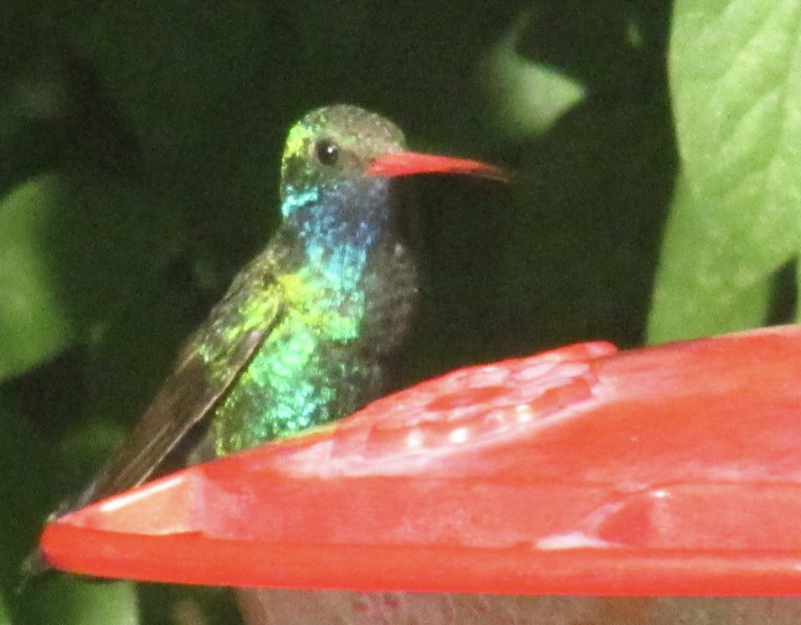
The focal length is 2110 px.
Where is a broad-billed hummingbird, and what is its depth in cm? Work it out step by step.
Pixel: (300, 300)
Endpoints: (81, 505), (402, 133)
Apparent span = √((402 − 81)² + (505 − 133)²) = 491 px
True span ≈ 7.0 cm
Distance = focal length × true span / apparent span = 2110 × 7.0 / 491 = 30.1 cm
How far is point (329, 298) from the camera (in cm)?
30.4
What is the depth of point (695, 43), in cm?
24.6
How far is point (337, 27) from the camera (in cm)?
30.3
